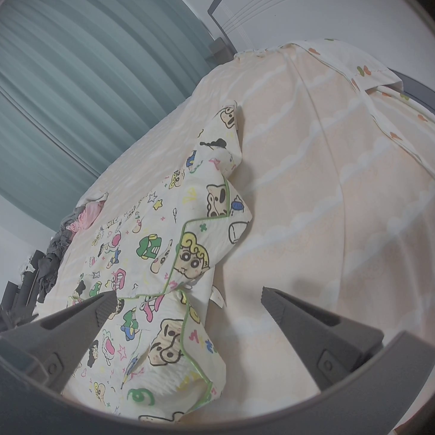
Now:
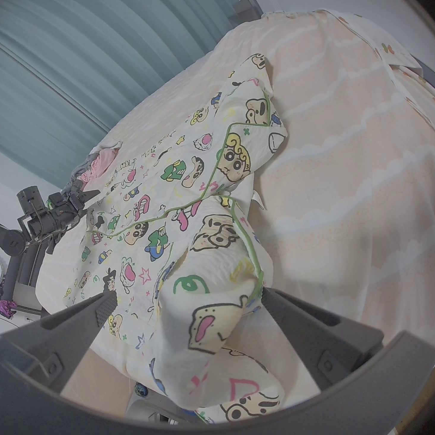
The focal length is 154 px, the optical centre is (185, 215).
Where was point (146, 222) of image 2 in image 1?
[122, 299]
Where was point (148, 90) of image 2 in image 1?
[134, 135]
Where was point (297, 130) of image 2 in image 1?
[262, 207]
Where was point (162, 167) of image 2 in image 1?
[138, 238]
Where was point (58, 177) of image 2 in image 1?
[51, 220]
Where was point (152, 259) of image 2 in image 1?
[127, 339]
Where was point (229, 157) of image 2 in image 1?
[185, 257]
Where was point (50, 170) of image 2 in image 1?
[42, 211]
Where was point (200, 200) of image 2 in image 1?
[163, 295]
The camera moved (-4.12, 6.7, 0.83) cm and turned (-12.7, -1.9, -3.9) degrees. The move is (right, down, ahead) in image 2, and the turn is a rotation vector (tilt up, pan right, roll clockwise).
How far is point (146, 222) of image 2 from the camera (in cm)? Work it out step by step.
Match in image 1: (122, 299)
Lens distortion: too large to triangulate
Depth ~ 24.5 cm
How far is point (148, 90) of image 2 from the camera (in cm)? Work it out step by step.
Match in image 1: (134, 135)
Lens distortion: too large to triangulate
Depth ~ 115.5 cm
